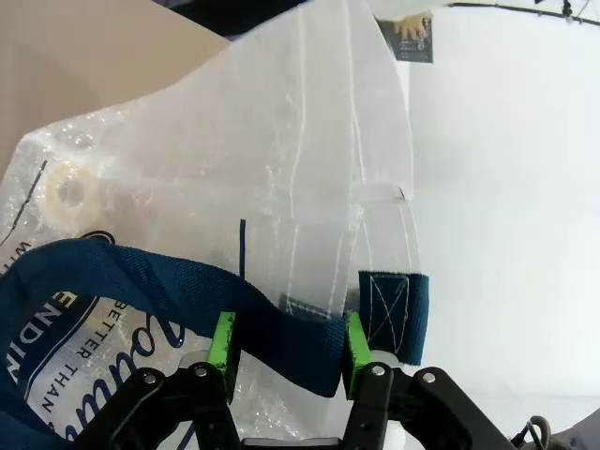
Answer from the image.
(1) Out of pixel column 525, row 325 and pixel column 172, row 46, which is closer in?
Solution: Pixel column 172, row 46
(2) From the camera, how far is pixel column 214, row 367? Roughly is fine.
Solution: 10 cm
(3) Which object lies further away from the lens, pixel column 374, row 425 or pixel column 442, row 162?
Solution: Pixel column 442, row 162
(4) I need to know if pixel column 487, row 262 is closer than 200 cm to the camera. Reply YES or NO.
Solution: YES
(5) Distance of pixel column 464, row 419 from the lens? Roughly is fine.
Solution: 7 cm
